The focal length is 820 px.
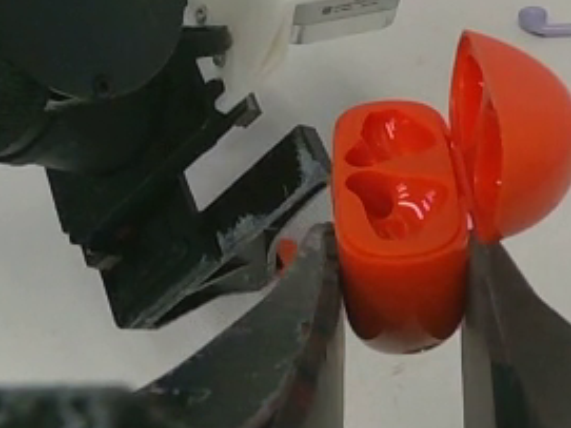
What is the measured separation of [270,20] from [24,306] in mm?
216

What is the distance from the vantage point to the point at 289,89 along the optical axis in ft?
1.457

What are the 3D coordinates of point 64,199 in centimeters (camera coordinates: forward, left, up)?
(31.4, 7.9, 0.6)

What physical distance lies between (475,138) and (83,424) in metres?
0.101

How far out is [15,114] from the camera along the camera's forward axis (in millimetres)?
194

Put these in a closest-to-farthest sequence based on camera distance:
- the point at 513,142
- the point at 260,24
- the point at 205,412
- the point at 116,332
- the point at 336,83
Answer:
the point at 205,412, the point at 513,142, the point at 260,24, the point at 116,332, the point at 336,83

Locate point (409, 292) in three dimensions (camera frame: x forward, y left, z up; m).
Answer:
(0.120, -0.018, -0.011)

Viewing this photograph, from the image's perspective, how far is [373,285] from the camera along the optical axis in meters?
0.121

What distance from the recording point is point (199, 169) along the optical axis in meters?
0.427

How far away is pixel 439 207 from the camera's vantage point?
0.417 ft

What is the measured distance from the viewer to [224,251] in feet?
0.948

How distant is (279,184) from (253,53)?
0.144ft

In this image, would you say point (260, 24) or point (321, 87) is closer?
point (260, 24)

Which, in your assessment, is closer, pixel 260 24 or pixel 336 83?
pixel 260 24

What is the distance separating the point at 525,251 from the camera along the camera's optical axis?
358 millimetres

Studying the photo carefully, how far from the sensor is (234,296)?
0.381m

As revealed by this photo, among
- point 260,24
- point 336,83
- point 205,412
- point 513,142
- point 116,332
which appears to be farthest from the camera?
point 336,83

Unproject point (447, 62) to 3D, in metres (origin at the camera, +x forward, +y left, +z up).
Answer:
(0.430, -0.087, 0.082)

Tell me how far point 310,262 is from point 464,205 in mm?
25

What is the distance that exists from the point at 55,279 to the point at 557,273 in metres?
0.233

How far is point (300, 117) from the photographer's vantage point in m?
0.432

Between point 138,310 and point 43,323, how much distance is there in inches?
4.36

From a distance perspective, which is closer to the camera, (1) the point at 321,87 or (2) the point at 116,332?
(2) the point at 116,332
